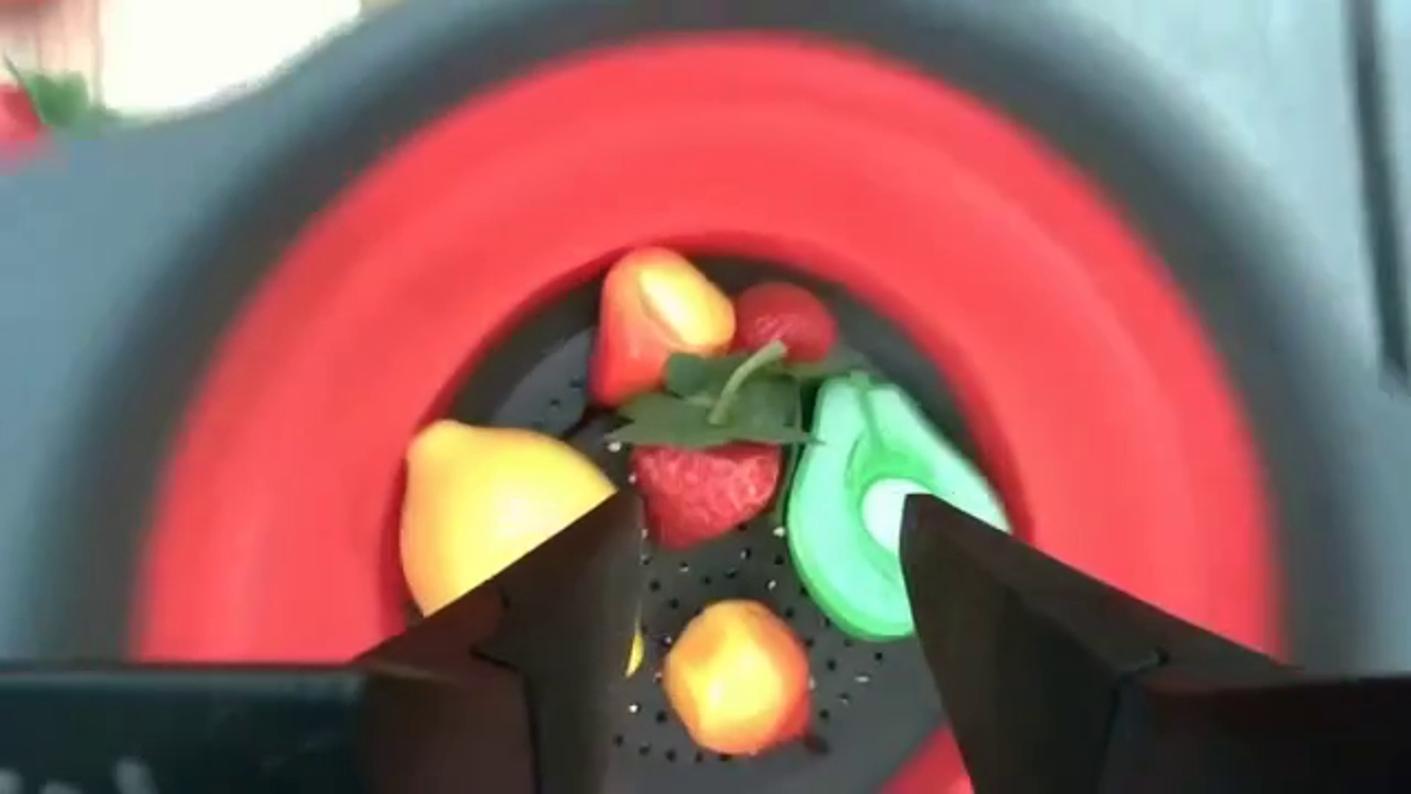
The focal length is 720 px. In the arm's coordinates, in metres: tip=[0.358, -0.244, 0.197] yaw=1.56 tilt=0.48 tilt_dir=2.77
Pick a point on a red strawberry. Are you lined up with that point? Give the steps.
Red strawberry: at (702, 486)
Where the gripper would land: (720, 504)
Gap right in the picture ~ -0.004 m
Gap up in the picture ~ 0.004 m
Picture right, in the arm's axes = (cos(yaw), sin(yaw)) = (cos(1.56), sin(1.56)) = (0.011, 1.000)
Picture up, in the arm's axes = (-sin(yaw), cos(yaw)) = (-1.000, 0.011)
Move = gap right * picture right + gap up * picture up = -0.004 * (0.011, 1.000) + 0.004 * (-1.000, 0.011) = (-0.004, -0.004) m
Target = tip + move = (0.358, -0.244) + (-0.004, -0.004) = (0.354, -0.248) m
Distance to move = sqrt((-0.004)**2 + (-0.004)**2) = 0.006 m
Lined up (within 0.02 m)? 0.006 < 0.02, so yes
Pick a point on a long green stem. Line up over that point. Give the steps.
Long green stem: at (772, 353)
Where the gripper would land: (720, 504)
Gap right in the picture ~ 0.009 m
Gap up in the picture ~ 0.031 m
Picture right, in the arm's axes = (cos(yaw), sin(yaw)) = (cos(1.56), sin(1.56)) = (0.011, 1.000)
Picture up, in the arm's axes = (-sin(yaw), cos(yaw)) = (-1.000, 0.011)
Move = gap right * picture right + gap up * picture up = 0.009 * (0.011, 1.000) + 0.031 * (-1.000, 0.011) = (-0.031, 0.009) m
Target = tip + move = (0.358, -0.244) + (-0.031, 0.009) = (0.327, -0.235) m
Distance to move = sqrt((-0.031)**2 + 0.009**2) = 0.032 m
Lined up before moving (within 0.02 m)? 0.032 >= 0.02, so no
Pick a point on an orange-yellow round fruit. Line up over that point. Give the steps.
Orange-yellow round fruit: at (501, 484)
Where the gripper would land: (720, 504)
Gap right in the picture ~ -0.044 m
Gap up in the picture ~ 0.005 m
Picture right, in the arm's axes = (cos(yaw), sin(yaw)) = (cos(1.56), sin(1.56)) = (0.011, 1.000)
Picture up, in the arm's axes = (-sin(yaw), cos(yaw)) = (-1.000, 0.011)
Move = gap right * picture right + gap up * picture up = -0.044 * (0.011, 1.000) + 0.005 * (-1.000, 0.011) = (-0.005, -0.044) m
Target = tip + move = (0.358, -0.244) + (-0.005, -0.044) = (0.353, -0.288) m
Distance to move = sqrt((-0.005)**2 + (-0.044)**2) = 0.044 m
Lined up before moving (within 0.02 m)? 0.044 >= 0.02, so no
